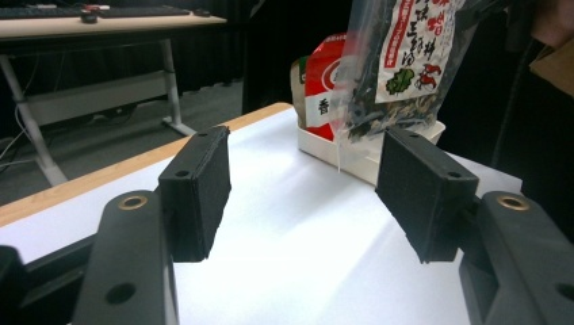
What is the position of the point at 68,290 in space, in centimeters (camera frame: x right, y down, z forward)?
(-4.8, 2.8, 6.3)

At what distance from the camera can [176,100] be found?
6.312 ft

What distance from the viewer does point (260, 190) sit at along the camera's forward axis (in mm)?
465

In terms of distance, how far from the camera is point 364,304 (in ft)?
1.024

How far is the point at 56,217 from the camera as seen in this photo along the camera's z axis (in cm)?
38.2

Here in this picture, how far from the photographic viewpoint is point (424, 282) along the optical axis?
1.118 feet

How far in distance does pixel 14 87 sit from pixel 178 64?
122.6cm

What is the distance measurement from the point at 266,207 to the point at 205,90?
2486 millimetres

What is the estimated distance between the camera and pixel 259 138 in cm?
61.3

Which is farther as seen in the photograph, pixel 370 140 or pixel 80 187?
pixel 80 187

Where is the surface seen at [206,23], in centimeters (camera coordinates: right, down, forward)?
(-37.5, -64.7, 136.1)

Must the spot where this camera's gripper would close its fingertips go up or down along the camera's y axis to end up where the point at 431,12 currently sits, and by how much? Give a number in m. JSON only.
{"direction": "up", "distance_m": 0.141}

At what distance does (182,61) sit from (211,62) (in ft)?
1.002

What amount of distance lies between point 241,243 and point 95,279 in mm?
331

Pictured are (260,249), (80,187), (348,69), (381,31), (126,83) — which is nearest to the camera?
(381,31)

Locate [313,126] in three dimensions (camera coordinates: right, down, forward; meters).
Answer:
(0.047, -0.065, 0.529)

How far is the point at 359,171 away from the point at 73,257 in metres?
0.461

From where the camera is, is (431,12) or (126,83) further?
(126,83)

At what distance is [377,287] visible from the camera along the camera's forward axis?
330 mm

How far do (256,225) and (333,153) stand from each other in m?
0.197

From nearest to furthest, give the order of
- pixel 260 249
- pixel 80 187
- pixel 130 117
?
pixel 260 249 → pixel 80 187 → pixel 130 117

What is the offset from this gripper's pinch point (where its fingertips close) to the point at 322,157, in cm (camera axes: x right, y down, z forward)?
(6.1, -0.5, 43.4)

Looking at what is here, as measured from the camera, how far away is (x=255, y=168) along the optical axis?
20.34 inches

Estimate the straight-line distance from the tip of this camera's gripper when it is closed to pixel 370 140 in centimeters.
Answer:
24.7

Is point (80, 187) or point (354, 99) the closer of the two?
point (354, 99)

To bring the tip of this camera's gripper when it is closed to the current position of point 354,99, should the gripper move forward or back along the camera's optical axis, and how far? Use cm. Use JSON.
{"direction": "forward", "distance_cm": 19.9}

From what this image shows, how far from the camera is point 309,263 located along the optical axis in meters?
0.352
